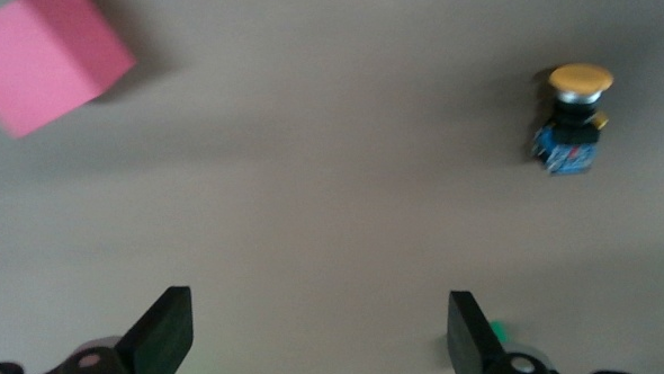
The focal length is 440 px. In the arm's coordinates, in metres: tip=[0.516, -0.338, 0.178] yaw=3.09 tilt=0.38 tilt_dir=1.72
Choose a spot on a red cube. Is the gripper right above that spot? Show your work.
Red cube: pixel (53, 54)
Spot straight below the gripper: (314, 126)
Gap right in the image ~ -0.136 m
Gap up in the image ~ 0.074 m
Image right, in the arm's axes = (cos(yaw), sin(yaw)) = (cos(3.09), sin(3.09)) = (-0.999, 0.052)
Image up, in the arm's axes = (-sin(yaw), cos(yaw)) = (-0.052, -0.999)
Move = gap right * image right + gap up * image up = -0.136 * (-0.999, 0.052) + 0.074 * (-0.052, -0.999) = (0.132, -0.081) m
Target = tip + move = (0.516, -0.338) + (0.132, -0.081) = (0.648, -0.419) m
Distance to move = sqrt(0.132**2 + (-0.081)**2) = 0.155 m
Lined up (within 0.02 m)? 0.155 >= 0.02, so no
